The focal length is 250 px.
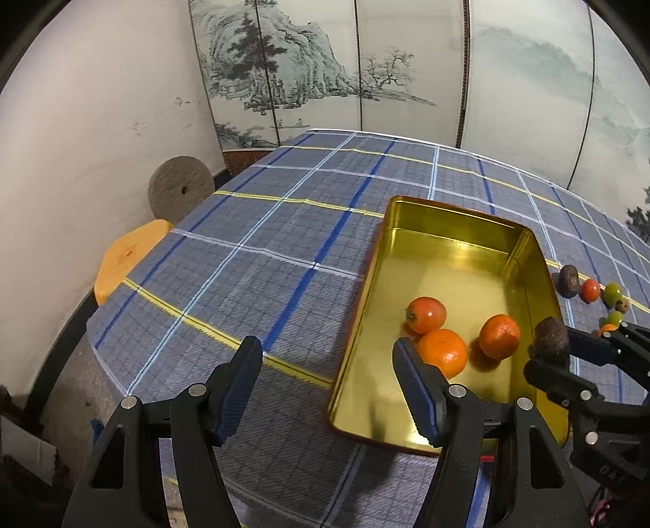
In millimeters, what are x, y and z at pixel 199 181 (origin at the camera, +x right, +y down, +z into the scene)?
(-806, -596, 1377)

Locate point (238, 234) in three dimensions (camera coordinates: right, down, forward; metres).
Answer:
(-0.114, -0.052, 0.311)

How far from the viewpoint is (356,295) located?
233 mm

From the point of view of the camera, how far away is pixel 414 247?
0.877 ft

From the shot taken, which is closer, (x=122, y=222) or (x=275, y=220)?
(x=275, y=220)

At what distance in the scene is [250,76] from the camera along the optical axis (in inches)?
39.05

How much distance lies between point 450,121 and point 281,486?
1026 millimetres

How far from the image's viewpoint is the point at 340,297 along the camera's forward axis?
0.764ft

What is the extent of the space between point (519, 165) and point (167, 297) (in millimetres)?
1076

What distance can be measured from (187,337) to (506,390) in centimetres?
29.6

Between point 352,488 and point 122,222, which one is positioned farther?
point 122,222

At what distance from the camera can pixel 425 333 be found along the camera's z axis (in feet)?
0.600

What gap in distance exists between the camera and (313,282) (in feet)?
0.811

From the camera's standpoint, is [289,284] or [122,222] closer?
[289,284]

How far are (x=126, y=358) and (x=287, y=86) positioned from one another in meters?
1.318

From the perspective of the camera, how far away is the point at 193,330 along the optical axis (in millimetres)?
217

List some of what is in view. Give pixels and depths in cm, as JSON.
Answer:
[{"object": "red tomato", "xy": [425, 314], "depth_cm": 18.1}, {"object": "gold tin tray", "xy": [467, 251], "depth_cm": 25.7}, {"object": "stone disc", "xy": [181, 192], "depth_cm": 128.8}]

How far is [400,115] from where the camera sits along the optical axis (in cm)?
83.8
